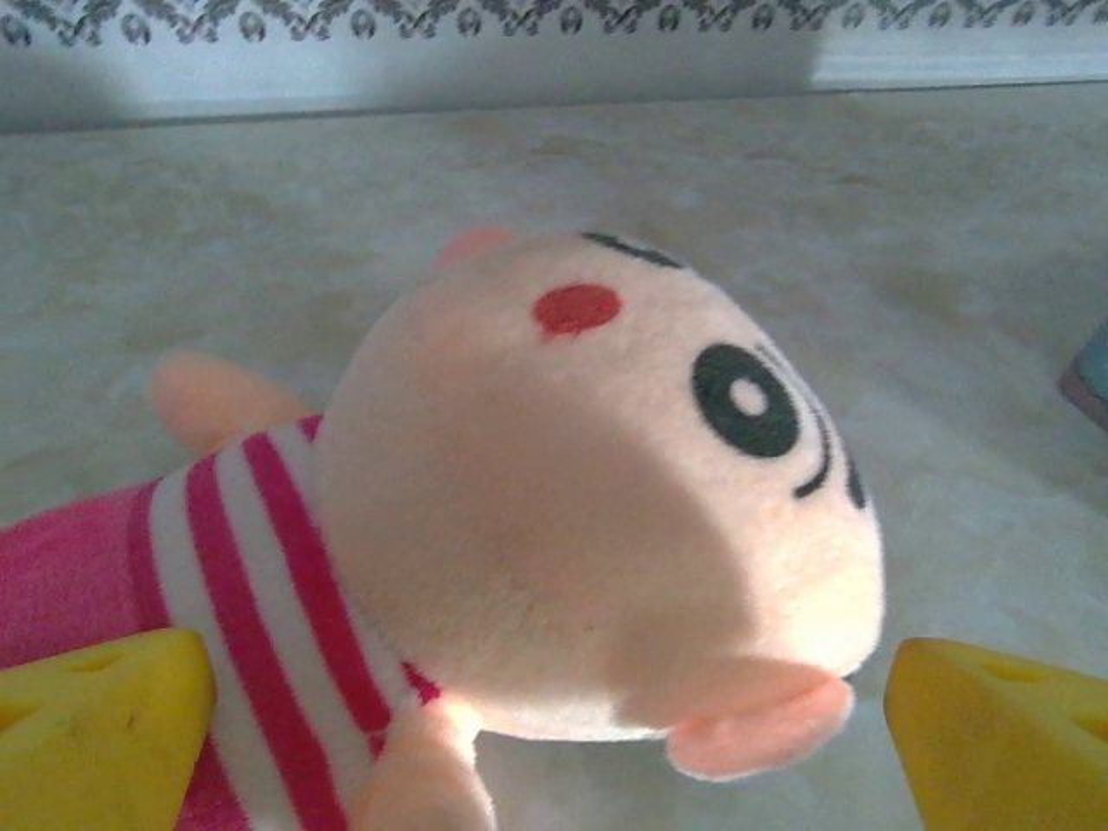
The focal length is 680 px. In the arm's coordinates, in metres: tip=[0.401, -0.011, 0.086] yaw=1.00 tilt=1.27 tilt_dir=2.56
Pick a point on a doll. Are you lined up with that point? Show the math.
Doll: pixel (572, 468)
Going straight down, the gripper lands at: (542, 714)
Error right in the image ≈ 0.002 m
Error up in the image ≈ 0.026 m
Image right, in the arm's axes = (cos(yaw), sin(yaw)) = (cos(1.00), sin(1.00)) = (0.540, 0.841)
Image up, in the arm's axes = (-sin(yaw), cos(yaw)) = (-0.841, 0.540)
Move = error right × image right + error up × image up = 0.002 × (0.540, 0.841) + 0.026 × (-0.841, 0.540) = (-0.021, 0.016) m
Goal = tip + move = (0.401, -0.011) + (-0.021, 0.016) = (0.380, 0.005) m
Length of the move = √((-0.021)² + 0.016²) = 0.026 m
Lined up (within 0.02 m)? 0.026 ≥ 0.02, so no
